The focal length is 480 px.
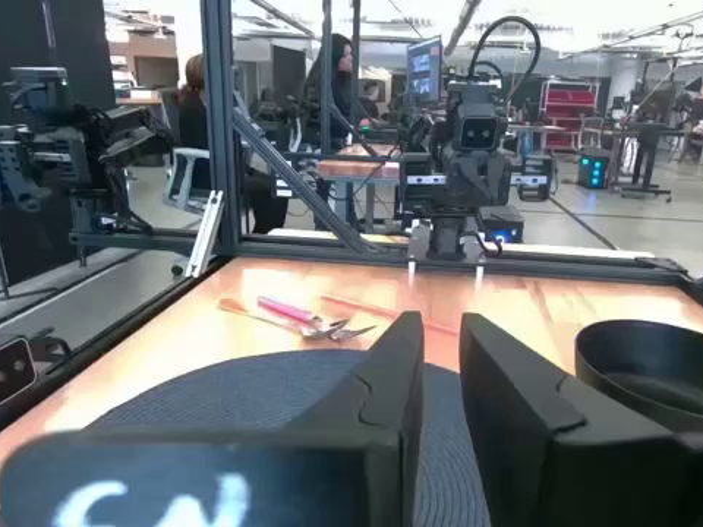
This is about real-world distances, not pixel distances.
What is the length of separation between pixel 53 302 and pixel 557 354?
226.0 centimetres

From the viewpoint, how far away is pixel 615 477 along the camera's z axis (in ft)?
0.141

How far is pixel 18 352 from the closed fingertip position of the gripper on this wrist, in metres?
0.420

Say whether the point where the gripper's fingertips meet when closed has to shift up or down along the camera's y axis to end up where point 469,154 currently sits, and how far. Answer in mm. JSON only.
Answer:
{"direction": "up", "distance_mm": 152}

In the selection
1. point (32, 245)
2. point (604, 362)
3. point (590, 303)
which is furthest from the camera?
point (32, 245)

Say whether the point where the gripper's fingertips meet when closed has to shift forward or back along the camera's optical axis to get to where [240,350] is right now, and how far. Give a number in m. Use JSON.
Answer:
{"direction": "forward", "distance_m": 0.401}

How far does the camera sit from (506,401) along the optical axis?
0.072 metres

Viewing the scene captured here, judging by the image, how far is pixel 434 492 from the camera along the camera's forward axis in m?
0.321

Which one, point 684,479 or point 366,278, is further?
point 366,278

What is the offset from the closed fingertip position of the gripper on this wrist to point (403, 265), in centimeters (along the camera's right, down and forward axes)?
(6.5, -1.4, 64.8)

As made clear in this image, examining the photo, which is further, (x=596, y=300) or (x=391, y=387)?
(x=596, y=300)

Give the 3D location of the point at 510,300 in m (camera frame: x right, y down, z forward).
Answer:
(0.219, 0.051, 0.633)

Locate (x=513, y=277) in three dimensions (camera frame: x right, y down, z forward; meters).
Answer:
(0.254, 0.021, 0.718)

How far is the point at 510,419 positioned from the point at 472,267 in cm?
68.8

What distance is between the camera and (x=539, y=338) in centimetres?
53.2

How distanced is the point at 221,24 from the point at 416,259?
43.7 cm

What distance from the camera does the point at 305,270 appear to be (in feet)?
2.429

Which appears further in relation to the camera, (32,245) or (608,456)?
(32,245)

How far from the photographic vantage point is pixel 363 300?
2.059 feet

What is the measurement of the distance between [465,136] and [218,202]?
38.7 cm

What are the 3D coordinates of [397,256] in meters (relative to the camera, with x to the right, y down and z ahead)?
(0.076, -0.011, 0.751)

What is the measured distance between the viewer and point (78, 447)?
35 mm

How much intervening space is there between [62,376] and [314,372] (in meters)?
0.224

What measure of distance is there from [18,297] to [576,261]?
7.756ft

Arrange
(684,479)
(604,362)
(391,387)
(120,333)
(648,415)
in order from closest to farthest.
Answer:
(684,479), (391,387), (648,415), (604,362), (120,333)

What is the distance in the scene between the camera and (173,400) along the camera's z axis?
1.396ft

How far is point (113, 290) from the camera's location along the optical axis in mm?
2303
